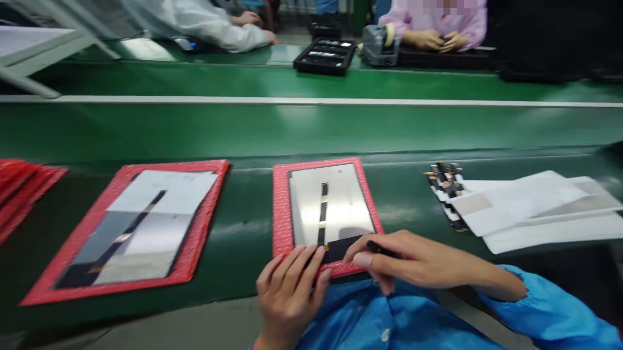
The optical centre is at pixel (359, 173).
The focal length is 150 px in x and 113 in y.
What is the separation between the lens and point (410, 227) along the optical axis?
1.020ft

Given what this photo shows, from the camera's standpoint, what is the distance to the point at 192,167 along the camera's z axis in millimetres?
330

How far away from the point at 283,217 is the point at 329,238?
10.3 centimetres

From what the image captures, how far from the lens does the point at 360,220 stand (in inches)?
11.61

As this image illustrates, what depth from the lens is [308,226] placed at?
279mm

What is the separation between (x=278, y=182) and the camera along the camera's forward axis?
1.056 feet

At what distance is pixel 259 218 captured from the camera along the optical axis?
0.303 m

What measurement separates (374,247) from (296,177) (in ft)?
0.771

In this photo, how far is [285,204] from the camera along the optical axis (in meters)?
0.303

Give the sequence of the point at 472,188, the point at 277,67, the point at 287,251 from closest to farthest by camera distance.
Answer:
1. the point at 287,251
2. the point at 472,188
3. the point at 277,67

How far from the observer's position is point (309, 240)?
0.270 m

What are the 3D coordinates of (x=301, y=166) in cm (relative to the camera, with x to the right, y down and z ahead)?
(-13.1, -2.2, 34.1)

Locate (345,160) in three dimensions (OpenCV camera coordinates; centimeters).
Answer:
(-3.5, -4.2, 35.8)

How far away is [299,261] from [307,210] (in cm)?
10.5

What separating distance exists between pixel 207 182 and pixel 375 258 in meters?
0.380

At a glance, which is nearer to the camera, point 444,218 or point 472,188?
point 444,218

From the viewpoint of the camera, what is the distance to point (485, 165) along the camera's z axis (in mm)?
422

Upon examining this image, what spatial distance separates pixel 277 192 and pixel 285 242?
0.410ft

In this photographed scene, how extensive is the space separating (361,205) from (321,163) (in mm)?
155

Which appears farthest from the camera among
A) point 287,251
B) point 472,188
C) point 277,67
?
point 277,67

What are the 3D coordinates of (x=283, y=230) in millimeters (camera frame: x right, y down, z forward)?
(-140, 138, 279)

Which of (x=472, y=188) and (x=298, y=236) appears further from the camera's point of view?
(x=472, y=188)

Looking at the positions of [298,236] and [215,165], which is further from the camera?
[215,165]
